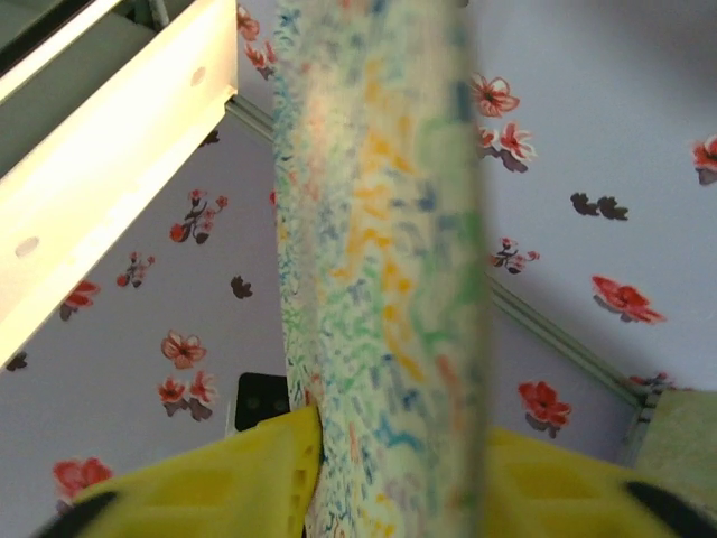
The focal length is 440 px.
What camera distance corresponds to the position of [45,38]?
1651mm

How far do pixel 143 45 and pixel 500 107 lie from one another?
8.049ft

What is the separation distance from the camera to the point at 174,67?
8.160ft

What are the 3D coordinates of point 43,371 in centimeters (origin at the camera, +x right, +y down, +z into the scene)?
(-48.1, 15.4, 65.2)

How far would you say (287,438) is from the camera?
0.276ft

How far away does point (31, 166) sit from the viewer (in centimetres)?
201.3

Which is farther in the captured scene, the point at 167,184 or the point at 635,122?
the point at 167,184

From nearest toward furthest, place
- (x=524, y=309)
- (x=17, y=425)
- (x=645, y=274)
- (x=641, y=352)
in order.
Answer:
(x=645, y=274) → (x=17, y=425) → (x=641, y=352) → (x=524, y=309)

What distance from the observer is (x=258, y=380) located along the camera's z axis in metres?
0.30

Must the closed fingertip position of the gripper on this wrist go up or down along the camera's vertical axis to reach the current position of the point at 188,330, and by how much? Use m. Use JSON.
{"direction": "down", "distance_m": 0.063}

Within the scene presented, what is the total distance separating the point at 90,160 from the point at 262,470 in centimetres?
275.2

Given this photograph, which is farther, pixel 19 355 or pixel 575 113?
pixel 19 355

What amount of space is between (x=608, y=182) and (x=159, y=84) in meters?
2.61

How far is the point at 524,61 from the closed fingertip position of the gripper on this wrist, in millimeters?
437

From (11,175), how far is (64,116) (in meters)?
0.37

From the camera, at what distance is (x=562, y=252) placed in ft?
2.08

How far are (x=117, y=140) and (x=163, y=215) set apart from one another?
2.08m

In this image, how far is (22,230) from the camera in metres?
2.19

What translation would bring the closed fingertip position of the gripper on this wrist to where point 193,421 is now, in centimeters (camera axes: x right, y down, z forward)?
(-26.9, 20.5, 59.6)

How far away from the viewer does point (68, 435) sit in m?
0.64

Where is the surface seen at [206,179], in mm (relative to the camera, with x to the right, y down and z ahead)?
(-273, -159, 768)

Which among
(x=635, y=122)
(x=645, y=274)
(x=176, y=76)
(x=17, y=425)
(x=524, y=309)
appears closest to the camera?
(x=635, y=122)

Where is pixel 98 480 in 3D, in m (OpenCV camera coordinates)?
(-0.389, 0.310, 0.636)

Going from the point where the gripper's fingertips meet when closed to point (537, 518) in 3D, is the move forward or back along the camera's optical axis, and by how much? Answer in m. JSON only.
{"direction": "back", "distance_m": 0.037}

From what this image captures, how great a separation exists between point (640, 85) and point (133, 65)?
98.22 inches

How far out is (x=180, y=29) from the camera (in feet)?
7.70

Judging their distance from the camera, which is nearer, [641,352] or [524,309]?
[641,352]
